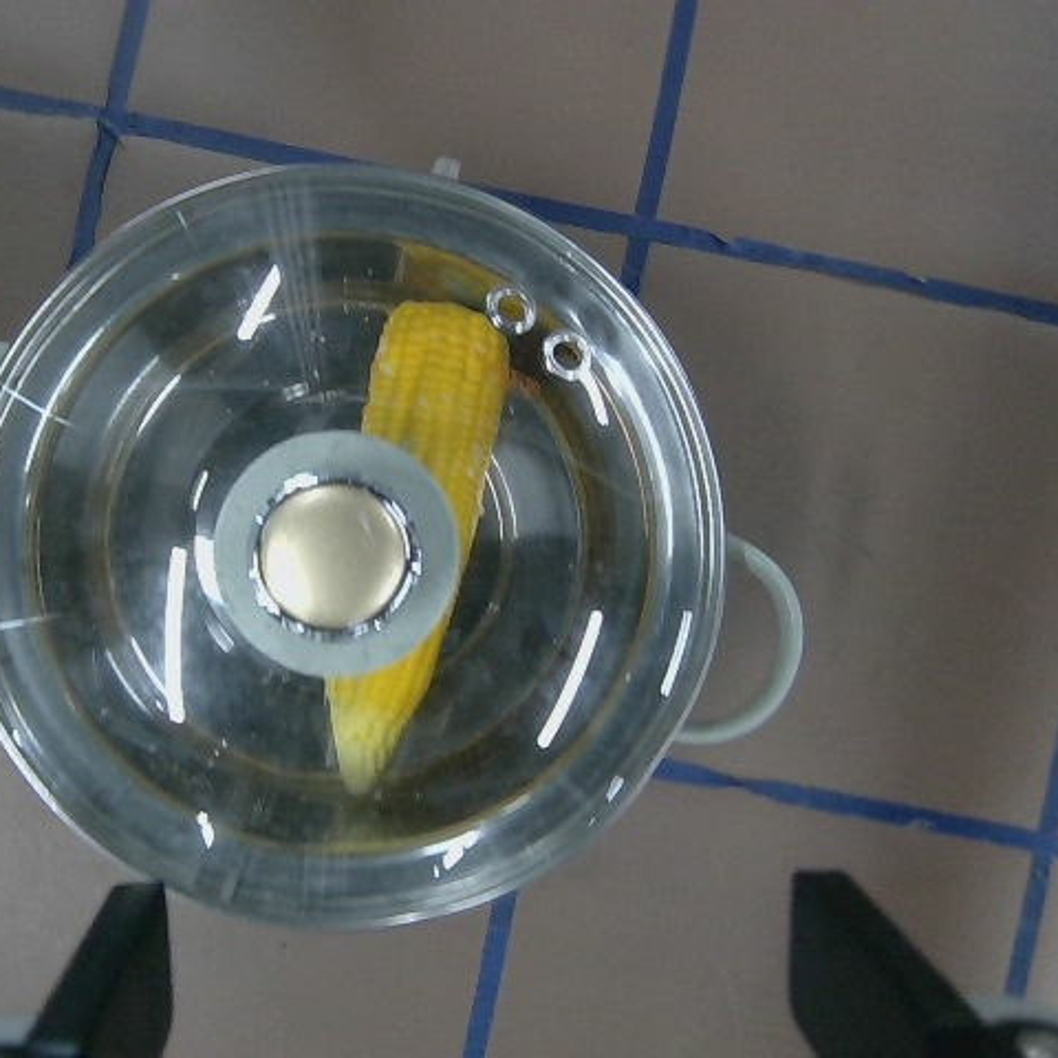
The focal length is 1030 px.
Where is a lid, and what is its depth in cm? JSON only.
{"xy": [175, 571], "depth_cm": 41.3}
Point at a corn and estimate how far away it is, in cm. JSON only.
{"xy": [439, 384], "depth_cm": 35.6}
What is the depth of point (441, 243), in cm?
33.0
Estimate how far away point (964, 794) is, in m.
0.458
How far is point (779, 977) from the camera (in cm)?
45.7
